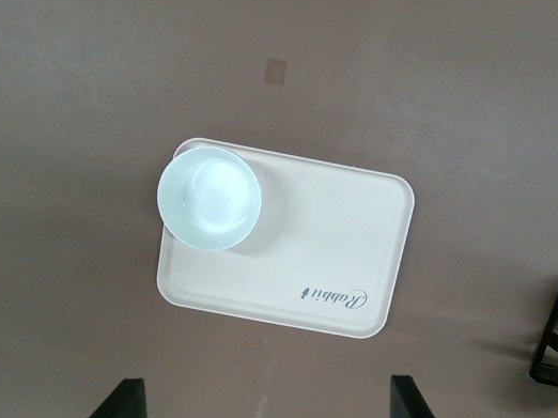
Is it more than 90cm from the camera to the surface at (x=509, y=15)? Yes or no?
No.

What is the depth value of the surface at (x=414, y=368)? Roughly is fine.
55cm.

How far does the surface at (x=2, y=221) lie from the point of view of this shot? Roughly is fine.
55cm.

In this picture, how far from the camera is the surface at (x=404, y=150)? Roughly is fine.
51cm.

